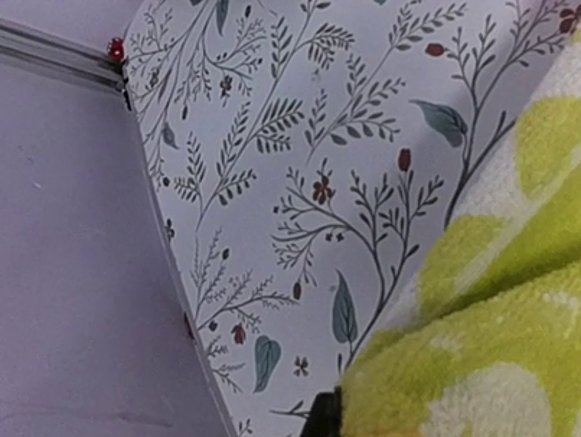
Could you figure out which of the point at x=296, y=277 and the point at x=224, y=271 is farther away?
point at x=224, y=271
So which is further, the point at x=74, y=403 or the point at x=353, y=191?
point at x=74, y=403
If you measured from the camera, would the point at x=203, y=416 or the point at x=312, y=387 be closer?
point at x=312, y=387
What depth does the camera see the point at x=562, y=279 at, in cm? Digits only.
14.3
How far is it from the point at x=312, y=387 over to the point at x=353, y=191, in cm? Digits only.
9.7
